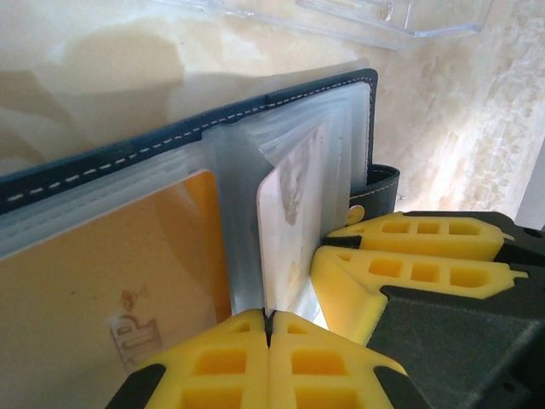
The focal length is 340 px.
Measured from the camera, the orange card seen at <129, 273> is three inches away.
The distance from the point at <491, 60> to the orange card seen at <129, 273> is ten inches.
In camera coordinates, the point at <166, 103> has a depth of three inches.
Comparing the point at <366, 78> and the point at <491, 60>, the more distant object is the point at <491, 60>.
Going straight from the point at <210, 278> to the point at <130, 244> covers one inch.
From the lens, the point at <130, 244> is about three inches away.
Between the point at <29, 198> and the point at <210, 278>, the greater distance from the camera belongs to the point at <210, 278>.
